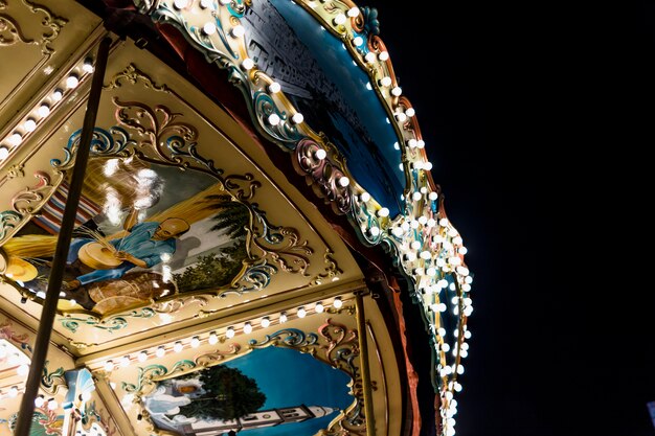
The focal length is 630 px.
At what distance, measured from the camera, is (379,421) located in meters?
6.19

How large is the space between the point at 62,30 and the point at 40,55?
218 mm

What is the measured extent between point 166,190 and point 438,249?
242 centimetres

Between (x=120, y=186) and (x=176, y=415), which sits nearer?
(x=120, y=186)

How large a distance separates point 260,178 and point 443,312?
2.41 m

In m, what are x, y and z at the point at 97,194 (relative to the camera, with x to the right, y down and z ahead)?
(-1.58, -0.16, 4.30)

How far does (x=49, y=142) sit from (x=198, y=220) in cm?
115

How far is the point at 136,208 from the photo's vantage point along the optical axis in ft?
14.5

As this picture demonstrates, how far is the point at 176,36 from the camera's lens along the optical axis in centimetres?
290

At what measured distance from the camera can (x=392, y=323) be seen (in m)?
5.27

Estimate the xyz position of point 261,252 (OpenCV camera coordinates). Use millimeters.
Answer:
(-514, 267, 4836)

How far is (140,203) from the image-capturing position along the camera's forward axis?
4395mm

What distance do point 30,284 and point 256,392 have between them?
7.85 ft

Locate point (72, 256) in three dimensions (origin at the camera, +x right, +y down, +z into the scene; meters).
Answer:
(-1.96, 0.30, 4.81)

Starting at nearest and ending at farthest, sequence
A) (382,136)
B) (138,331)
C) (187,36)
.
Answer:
1. (187,36)
2. (382,136)
3. (138,331)

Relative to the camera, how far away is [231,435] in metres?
5.64

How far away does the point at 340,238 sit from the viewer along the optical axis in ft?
15.4

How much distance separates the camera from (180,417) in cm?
657

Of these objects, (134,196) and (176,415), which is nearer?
(134,196)

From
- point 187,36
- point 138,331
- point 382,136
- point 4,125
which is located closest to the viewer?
point 187,36

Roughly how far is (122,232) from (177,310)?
3.76ft

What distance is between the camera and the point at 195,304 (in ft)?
17.9

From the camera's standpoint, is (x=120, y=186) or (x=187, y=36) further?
(x=120, y=186)
